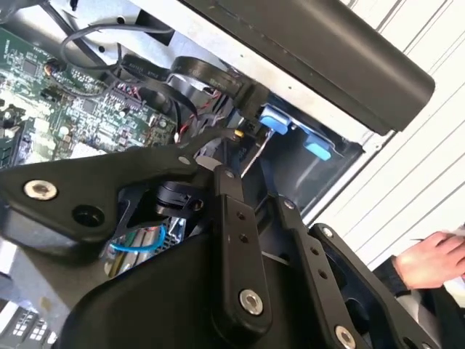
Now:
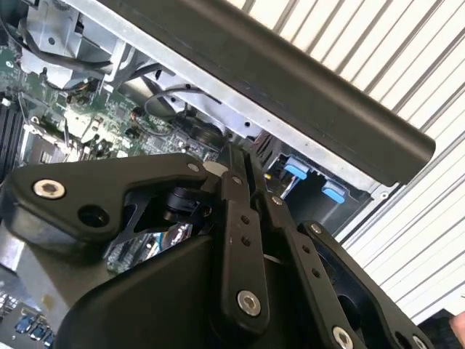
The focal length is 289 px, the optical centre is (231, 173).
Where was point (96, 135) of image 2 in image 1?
[1, 100]
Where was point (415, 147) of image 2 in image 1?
[414, 87]
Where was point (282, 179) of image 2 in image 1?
[256, 136]
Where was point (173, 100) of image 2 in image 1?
[101, 50]
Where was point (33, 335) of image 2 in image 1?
out of view
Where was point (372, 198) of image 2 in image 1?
[363, 151]
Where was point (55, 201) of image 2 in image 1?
on the gripper
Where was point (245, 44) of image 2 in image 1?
out of view
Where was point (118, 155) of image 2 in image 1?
[36, 124]
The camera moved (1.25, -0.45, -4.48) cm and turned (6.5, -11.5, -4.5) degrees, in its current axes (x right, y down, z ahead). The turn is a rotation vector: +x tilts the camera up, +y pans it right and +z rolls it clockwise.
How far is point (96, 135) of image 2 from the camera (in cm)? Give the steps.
In image 1: (1, 100)
Lens distortion: small
With the camera's turn undone = (1, 100) rotated by (-6.5, 11.5, 4.5) degrees = (92, 127)
Disparity in y = 127 - 135 = -8 px, too small to triangulate
Estimated depth ≈ 37.5 cm
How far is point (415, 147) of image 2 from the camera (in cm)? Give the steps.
In image 1: (414, 87)
Lens distortion: small
With the camera's turn undone = (414, 87) rotated by (-6.5, 11.5, 4.5) degrees = (508, 129)
Disparity in x = 508 - 415 = 93 px
Pixels from centre = 508 - 231 = 277 px
Depth = (focal length × move right - pixels from centre × move ahead) / disparity = (289 × 1.25 - 277 × (-4.48)) / 93 = (361.25 - (-1240.96)) / 93 = 1602.21 / 93 = 17.2 cm
